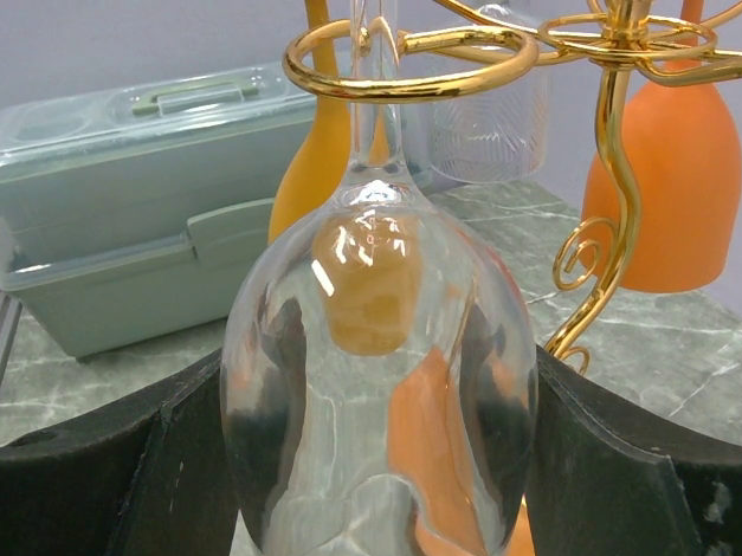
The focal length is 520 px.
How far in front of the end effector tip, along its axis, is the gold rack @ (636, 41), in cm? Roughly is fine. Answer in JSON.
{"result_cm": 9}
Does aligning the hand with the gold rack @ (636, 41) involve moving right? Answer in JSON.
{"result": true}
